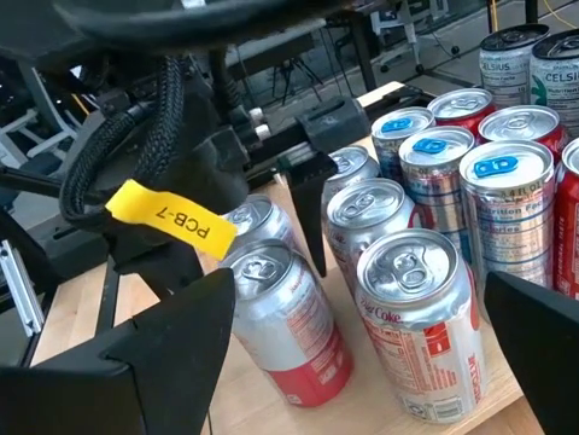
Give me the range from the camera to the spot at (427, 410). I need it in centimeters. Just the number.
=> 23.3
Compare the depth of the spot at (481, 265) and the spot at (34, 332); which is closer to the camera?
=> spot at (481, 265)
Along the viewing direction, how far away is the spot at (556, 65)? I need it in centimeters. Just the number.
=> 25.4
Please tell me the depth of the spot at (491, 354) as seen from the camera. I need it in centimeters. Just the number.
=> 26.6
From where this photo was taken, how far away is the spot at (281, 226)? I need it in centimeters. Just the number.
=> 29.7
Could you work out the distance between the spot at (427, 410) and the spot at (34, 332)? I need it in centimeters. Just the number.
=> 59.4
